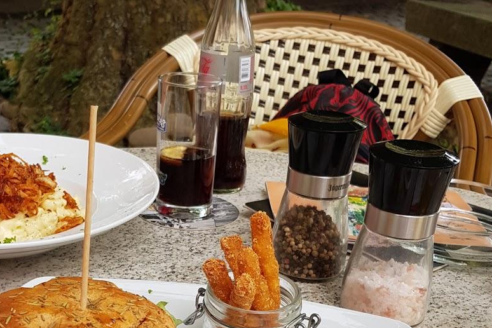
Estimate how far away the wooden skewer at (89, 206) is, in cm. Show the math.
Endpoints: (93, 105), (83, 307)
Physical size ≈ 11.1 cm
Size in pixels = √((93 - 83)² + (307 - 105)²) = 202 px
Focal length ≈ 760 px
Distance from the camera = focal length × physical size / size in pixels = 760 × 11.1 / 202 = 41.8 cm
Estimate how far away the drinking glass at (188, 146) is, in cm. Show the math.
Endpoints: (189, 74), (184, 218)
Physical size ≈ 13.5 cm
Size in pixels = √((189 - 184)² + (218 - 74)²) = 144 px
Distance from the camera = focal length × physical size / size in pixels = 760 × 13.5 / 144 = 71.2 cm
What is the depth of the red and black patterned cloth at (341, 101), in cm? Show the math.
Endpoints: (298, 91), (393, 139)
Physical size ≈ 13.2 cm
Size in pixels = √((393 - 298)² + (139 - 91)²) = 106 px
Distance from the camera = focal length × physical size / size in pixels = 760 × 13.2 / 106 = 94.6 cm
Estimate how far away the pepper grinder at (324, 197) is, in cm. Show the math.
Endpoints: (327, 111), (305, 282)
Physical size ≈ 13.6 cm
Size in pixels = √((327 - 305)² + (282 - 111)²) = 172 px
Distance from the camera = focal length × physical size / size in pixels = 760 × 13.6 / 172 = 60.1 cm
